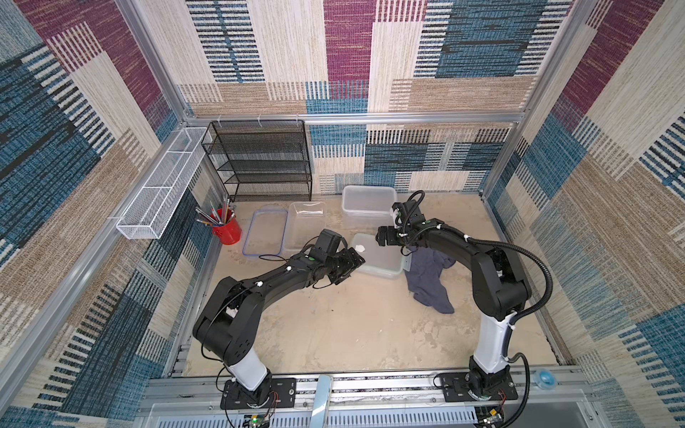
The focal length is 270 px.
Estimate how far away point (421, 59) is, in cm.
82.1
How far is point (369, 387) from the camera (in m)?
0.772
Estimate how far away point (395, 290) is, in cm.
94.3
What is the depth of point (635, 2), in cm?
60.5
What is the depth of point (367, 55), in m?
0.811
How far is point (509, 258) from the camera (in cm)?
53.8
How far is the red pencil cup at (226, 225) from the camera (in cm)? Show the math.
Edges: (224, 206), (228, 244)
Actual span ≈ 15.3 cm
Span in the image = sqrt((228 - 224)^2 + (244 - 206)^2) = 38 px
Distance from the camera = focal length * actual span / span in the image = 270 * 15.3 / 38 = 108.7 cm
